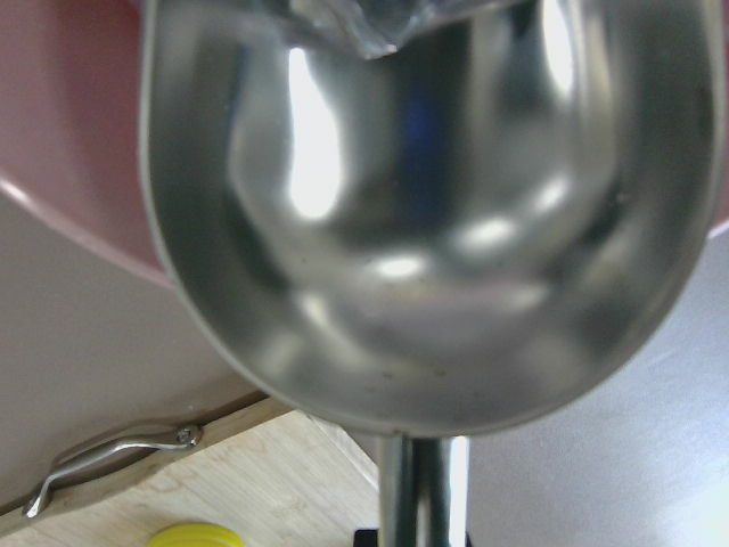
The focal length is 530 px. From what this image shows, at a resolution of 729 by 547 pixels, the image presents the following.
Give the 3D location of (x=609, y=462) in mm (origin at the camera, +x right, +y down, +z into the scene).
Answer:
(159, 124, 343)

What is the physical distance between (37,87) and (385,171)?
0.223 feet

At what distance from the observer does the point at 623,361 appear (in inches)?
3.79

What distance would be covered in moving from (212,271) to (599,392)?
0.879 feet

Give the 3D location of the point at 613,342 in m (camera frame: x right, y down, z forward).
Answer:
(0.045, 0.013, 0.096)

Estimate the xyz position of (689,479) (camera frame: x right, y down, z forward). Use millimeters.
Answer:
(227, 146, 368)

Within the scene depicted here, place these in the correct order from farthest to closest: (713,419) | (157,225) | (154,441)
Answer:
(713,419) > (154,441) > (157,225)

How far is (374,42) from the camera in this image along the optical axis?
106mm

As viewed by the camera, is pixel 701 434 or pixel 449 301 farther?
pixel 701 434

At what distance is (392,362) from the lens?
0.345ft

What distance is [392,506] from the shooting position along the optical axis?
0.105m

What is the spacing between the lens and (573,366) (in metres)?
0.097

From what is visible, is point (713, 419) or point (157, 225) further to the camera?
point (713, 419)

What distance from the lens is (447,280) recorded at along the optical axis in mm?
109

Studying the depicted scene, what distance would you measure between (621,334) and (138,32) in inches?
4.61

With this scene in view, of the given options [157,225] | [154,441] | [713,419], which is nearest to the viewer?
[157,225]

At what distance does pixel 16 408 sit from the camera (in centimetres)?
25.9

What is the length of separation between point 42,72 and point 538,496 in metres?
0.368

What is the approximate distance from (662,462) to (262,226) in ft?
1.168

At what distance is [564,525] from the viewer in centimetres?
38.7

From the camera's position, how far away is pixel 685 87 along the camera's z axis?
0.299 feet

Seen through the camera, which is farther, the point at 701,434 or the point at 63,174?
the point at 701,434
